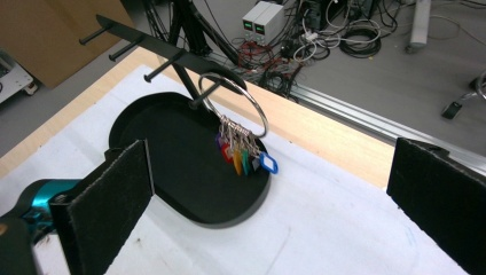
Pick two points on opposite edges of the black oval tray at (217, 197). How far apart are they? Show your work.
Physical size ≈ 12.8 cm
Edges: (156, 193), (215, 136)
Size in pixels = √((215 − 156)² + (193 − 136)²) = 82 px
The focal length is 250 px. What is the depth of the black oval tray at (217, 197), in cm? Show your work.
Distance from the camera = focal length × physical size ÷ size in pixels = 250 × 12.8 ÷ 82 = 39.0 cm
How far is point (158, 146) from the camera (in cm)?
43.0
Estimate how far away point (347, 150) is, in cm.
38.7
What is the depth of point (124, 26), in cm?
29.3
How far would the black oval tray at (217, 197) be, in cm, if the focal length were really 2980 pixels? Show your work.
Distance from the camera = focal length × physical size ÷ size in pixels = 2980 × 12.8 ÷ 82 = 465.2 cm
